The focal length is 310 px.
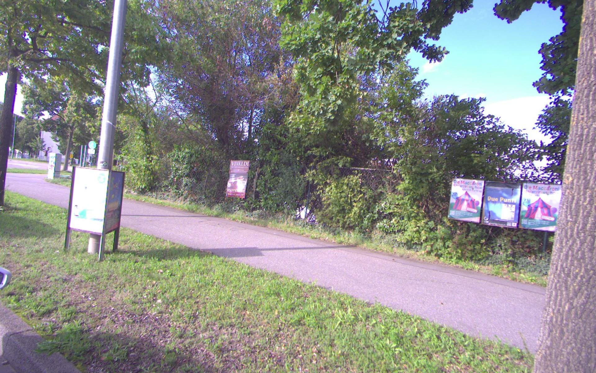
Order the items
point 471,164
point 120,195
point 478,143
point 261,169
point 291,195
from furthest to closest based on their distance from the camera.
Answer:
point 261,169 > point 291,195 > point 471,164 > point 478,143 > point 120,195

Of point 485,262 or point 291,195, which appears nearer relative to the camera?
point 485,262

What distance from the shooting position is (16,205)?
7.70m

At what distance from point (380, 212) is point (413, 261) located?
1.58 m

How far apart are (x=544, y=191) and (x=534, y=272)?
1.50m

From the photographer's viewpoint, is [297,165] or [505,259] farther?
[297,165]

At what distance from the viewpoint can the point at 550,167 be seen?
276 inches

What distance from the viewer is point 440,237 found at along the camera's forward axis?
657cm

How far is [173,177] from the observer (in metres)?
11.8

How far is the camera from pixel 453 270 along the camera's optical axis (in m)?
5.81

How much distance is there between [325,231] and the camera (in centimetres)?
808

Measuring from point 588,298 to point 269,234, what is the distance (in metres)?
6.14

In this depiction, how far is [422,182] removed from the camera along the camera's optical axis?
6.88m

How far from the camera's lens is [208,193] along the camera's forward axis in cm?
1079

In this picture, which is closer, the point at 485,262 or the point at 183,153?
the point at 485,262

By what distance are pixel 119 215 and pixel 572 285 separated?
775cm

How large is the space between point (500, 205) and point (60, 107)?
37.2 meters

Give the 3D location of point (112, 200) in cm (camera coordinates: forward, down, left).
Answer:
(453, 9, 275)

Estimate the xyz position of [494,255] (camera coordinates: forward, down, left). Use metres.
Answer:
(6.21, 1.18, -3.97)

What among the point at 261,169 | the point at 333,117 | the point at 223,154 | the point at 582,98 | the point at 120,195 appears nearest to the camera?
the point at 582,98

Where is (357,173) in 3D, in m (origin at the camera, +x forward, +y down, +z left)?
(8.61, -0.56, -1.62)

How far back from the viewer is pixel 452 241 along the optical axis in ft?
21.4

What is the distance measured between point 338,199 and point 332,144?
201cm
